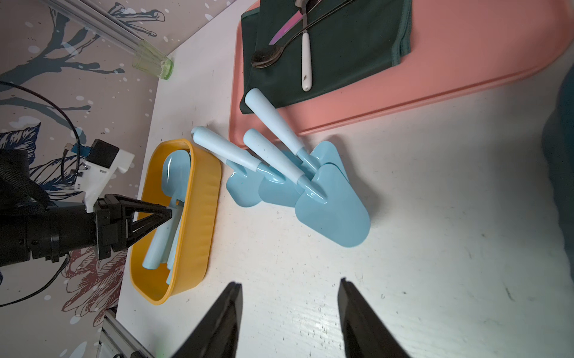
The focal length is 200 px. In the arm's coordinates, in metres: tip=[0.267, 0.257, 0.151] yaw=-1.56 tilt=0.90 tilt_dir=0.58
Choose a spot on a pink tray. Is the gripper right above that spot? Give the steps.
Pink tray: pixel (483, 44)
Spot straight below the gripper: (365, 260)
Gap right in the picture ≈ 0.121 m
Gap up in the picture ≈ 0.182 m
Picture right, in the arm's axes = (cos(yaw), sin(yaw)) = (cos(-1.56), sin(-1.56)) = (0.011, -1.000)
Picture up, in the arm's axes = (-sin(yaw), cos(yaw)) = (1.000, 0.011)
Move = gap right * picture right + gap up * picture up = 0.121 * (0.011, -1.000) + 0.182 * (1.000, 0.011) = (0.183, -0.119) m
Target = tip + move = (0.267, 0.257) + (0.183, -0.119) = (0.450, 0.138) m
Length of the move = sqrt(0.183^2 + (-0.119)^2) = 0.218 m
Lined up (within 0.02 m)? 0.218 >= 0.02, so no
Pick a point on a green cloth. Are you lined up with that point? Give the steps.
Green cloth: pixel (359, 40)
Spot straight below the gripper: (365, 260)
Gap right in the picture ≈ 0.018 m (measured parallel to the ground, though from here the point appears left of the landing spot)
Gap up in the picture ≈ 0.240 m
Picture right, in the arm's axes = (cos(yaw), sin(yaw)) = (cos(-1.56), sin(-1.56)) = (0.011, -1.000)
Picture up, in the arm's axes = (-sin(yaw), cos(yaw)) = (1.000, 0.011)
Move = gap right * picture right + gap up * picture up = 0.018 * (0.011, -1.000) + 0.240 * (1.000, 0.011) = (0.240, -0.015) m
Target = tip + move = (0.267, 0.257) + (0.240, -0.015) = (0.507, 0.242) m
Length of the move = sqrt(0.240^2 + (-0.015)^2) = 0.240 m
Lined up (within 0.02 m)? 0.240 >= 0.02, so no
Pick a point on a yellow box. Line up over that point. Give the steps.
Yellow box: pixel (200, 206)
Spot straight below the gripper: (365, 260)
Gap right in the picture ≈ -0.238 m
Gap up in the picture ≈ 0.062 m
Picture right, in the arm's axes = (cos(yaw), sin(yaw)) = (cos(-1.56), sin(-1.56)) = (0.011, -1.000)
Picture up, in the arm's axes = (-sin(yaw), cos(yaw)) = (1.000, 0.011)
Move = gap right * picture right + gap up * picture up = -0.238 * (0.011, -1.000) + 0.062 * (1.000, 0.011) = (0.059, 0.239) m
Target = tip + move = (0.267, 0.257) + (0.059, 0.239) = (0.326, 0.496) m
Length of the move = sqrt(0.059^2 + 0.239^2) = 0.246 m
Lined up already (within 0.02 m)? 0.246 >= 0.02, so no
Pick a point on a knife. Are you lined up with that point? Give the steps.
Knife: pixel (294, 21)
Spot straight below the gripper: (365, 260)
Gap right in the picture ≈ -0.075 m
Gap up in the picture ≈ 0.326 m
Picture right, in the arm's axes = (cos(yaw), sin(yaw)) = (cos(-1.56), sin(-1.56)) = (0.011, -1.000)
Picture up, in the arm's axes = (-sin(yaw), cos(yaw)) = (1.000, 0.011)
Move = gap right * picture right + gap up * picture up = -0.075 * (0.011, -1.000) + 0.326 * (1.000, 0.011) = (0.325, 0.079) m
Target = tip + move = (0.267, 0.257) + (0.325, 0.079) = (0.592, 0.336) m
Length of the move = sqrt(0.325^2 + 0.079^2) = 0.334 m
Lined up (within 0.02 m)? 0.334 >= 0.02, so no
